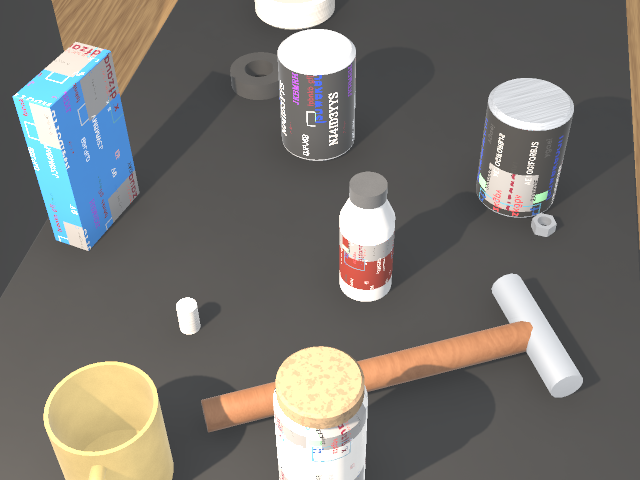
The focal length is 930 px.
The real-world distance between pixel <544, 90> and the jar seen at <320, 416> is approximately 15.7 in.
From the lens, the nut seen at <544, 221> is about 33.5 in away.
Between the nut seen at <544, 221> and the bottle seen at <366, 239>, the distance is 8.0 in.
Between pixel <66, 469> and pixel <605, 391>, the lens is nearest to pixel <66, 469>.
